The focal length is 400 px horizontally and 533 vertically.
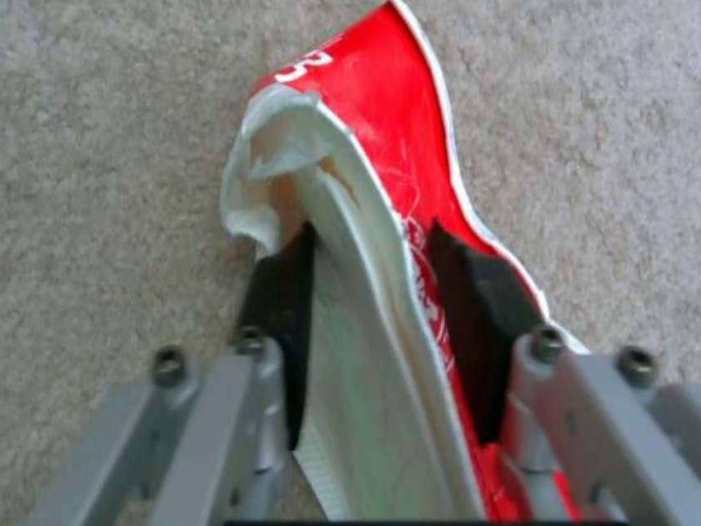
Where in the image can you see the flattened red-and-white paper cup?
(372, 210)

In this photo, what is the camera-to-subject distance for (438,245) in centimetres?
12.2

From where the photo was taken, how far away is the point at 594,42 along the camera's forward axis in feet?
0.590

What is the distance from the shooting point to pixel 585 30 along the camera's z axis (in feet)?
0.587

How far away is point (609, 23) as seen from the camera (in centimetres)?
18.2

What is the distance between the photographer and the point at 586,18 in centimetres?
17.9
